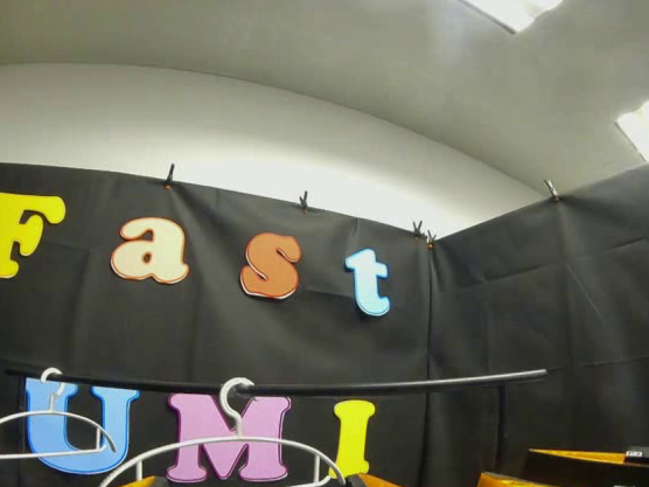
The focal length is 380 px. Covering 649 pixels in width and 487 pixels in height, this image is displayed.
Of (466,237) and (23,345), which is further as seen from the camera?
(466,237)

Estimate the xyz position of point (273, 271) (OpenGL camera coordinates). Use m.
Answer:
(-0.142, -0.088, -1.036)

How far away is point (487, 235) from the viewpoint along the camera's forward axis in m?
1.161

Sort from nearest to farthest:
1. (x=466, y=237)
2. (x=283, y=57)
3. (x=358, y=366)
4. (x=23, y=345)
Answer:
(x=23, y=345), (x=358, y=366), (x=466, y=237), (x=283, y=57)

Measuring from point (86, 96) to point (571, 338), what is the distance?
2.248 meters

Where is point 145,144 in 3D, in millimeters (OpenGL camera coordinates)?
(-733, 514, -1422)

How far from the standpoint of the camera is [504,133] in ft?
7.611

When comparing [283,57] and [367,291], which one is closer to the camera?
[367,291]

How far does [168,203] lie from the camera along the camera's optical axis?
996 millimetres

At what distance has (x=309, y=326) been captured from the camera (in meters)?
1.002

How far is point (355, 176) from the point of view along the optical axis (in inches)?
74.06

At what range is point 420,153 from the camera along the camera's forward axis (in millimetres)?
2123

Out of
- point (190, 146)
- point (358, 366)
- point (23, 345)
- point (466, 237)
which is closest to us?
point (23, 345)

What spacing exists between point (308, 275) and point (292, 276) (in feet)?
0.168

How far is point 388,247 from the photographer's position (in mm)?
1184

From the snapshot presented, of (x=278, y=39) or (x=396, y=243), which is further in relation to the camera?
(x=278, y=39)

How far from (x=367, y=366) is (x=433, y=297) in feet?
0.989

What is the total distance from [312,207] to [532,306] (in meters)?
0.784

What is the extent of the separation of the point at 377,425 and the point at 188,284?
659 mm

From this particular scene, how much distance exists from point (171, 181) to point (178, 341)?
54.1 centimetres

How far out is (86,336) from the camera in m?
0.713

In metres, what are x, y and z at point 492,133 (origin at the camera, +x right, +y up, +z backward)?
(1.186, 0.903, -2.343)

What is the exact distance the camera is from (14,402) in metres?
0.549
